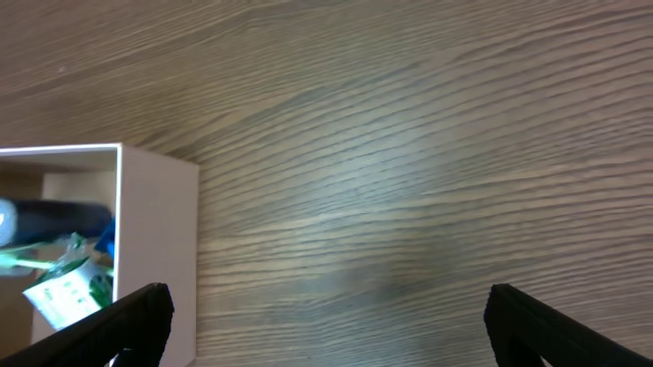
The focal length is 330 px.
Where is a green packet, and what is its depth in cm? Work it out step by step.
Pixel: (68, 294)
Endpoints: (37, 309), (105, 274)
Apparent size = sqrt((105 - 37)^2 + (309 - 274)^2) = 76 px
Physical size ≈ 6.5 cm
Depth = focal length * physical size / apparent size = 330 * 6.5 / 76 = 28.2 cm
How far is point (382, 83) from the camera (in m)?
0.313
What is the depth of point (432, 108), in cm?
30.3
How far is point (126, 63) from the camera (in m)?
0.360
